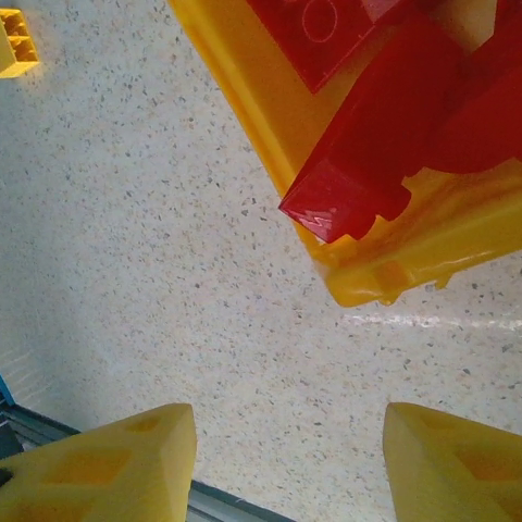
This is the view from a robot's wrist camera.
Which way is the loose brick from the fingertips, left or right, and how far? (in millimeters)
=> That's 173 mm left.
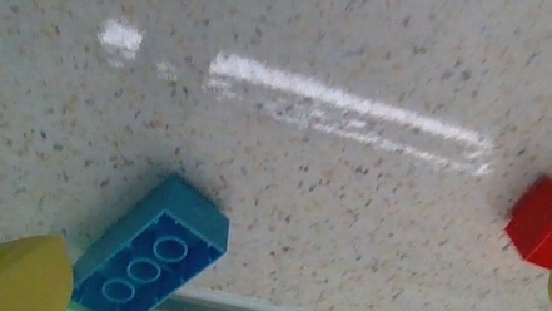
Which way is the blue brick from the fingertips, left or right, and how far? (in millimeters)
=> That's 60 mm left.
